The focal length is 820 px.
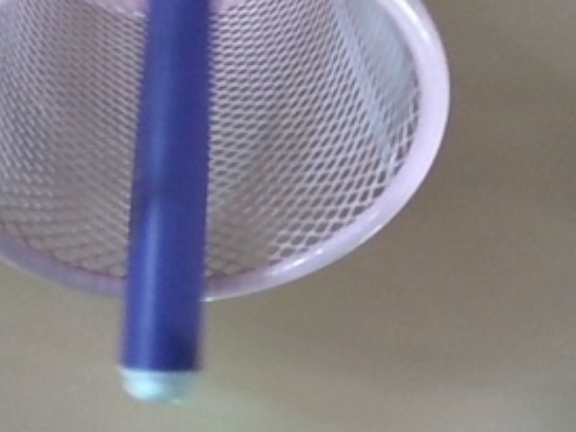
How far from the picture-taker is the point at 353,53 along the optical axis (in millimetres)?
177

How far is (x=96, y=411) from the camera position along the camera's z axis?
396mm

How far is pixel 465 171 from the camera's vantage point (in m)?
0.302

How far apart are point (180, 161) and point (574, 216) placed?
236 millimetres

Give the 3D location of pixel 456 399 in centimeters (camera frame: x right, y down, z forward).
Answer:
(9.0, 9.8, 44.4)

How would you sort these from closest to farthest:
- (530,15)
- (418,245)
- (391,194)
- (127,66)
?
(391,194) < (127,66) < (530,15) < (418,245)

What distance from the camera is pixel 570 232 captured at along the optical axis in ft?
1.125

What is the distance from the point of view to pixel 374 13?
0.168 meters

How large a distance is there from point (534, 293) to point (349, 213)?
23.8cm

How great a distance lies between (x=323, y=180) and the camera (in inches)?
6.69

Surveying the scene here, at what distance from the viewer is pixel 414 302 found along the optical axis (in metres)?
0.365

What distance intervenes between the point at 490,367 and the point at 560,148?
15.8cm

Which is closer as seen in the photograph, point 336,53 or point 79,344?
point 336,53

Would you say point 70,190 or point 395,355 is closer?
point 70,190

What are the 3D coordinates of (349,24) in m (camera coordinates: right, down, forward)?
(0.013, -0.043, 0.182)

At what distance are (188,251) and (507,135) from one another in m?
0.183

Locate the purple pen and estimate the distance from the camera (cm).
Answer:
[169,159], 14.0 cm

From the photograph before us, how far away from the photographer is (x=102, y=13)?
21.3 cm
